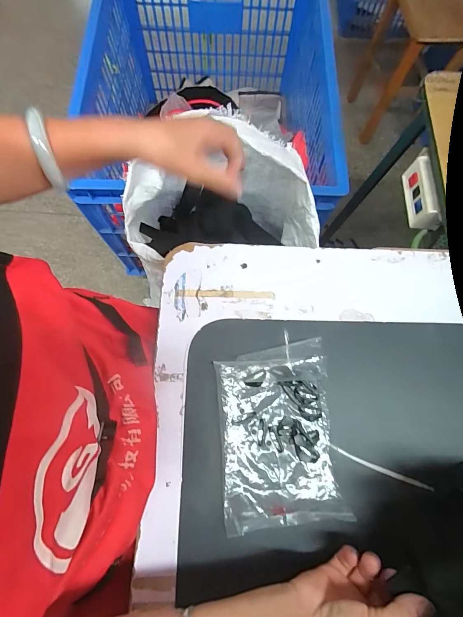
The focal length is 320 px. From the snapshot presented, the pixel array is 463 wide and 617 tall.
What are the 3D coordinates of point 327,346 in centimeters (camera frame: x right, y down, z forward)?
(12.5, 5.0, 41.6)

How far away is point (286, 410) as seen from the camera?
1.269 feet

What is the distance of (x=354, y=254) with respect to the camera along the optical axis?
1.482ft

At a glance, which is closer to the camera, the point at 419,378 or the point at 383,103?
the point at 419,378

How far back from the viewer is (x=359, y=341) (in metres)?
0.421

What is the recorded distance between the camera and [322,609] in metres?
0.256

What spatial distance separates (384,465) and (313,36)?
1247 millimetres

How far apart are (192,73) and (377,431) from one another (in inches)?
53.25

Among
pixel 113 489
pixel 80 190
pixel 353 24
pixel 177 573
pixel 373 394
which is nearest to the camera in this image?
pixel 113 489

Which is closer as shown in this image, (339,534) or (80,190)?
(339,534)

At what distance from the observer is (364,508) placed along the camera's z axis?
0.353m

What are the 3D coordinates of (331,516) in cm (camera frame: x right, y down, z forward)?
(10.8, 22.6, 34.6)

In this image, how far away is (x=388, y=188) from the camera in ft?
4.287

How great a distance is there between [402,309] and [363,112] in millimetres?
1437

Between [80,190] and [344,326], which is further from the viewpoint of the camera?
[80,190]

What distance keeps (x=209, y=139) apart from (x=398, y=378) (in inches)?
14.57

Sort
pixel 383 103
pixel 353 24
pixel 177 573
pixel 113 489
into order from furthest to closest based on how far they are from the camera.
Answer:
pixel 353 24, pixel 383 103, pixel 177 573, pixel 113 489

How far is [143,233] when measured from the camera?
60.7 centimetres

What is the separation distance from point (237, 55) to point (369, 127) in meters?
0.628

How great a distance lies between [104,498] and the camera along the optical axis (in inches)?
11.52

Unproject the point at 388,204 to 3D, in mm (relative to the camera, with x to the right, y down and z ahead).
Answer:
(655, -433, 1332)

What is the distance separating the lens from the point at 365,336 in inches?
16.65

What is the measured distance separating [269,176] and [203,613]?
0.614m
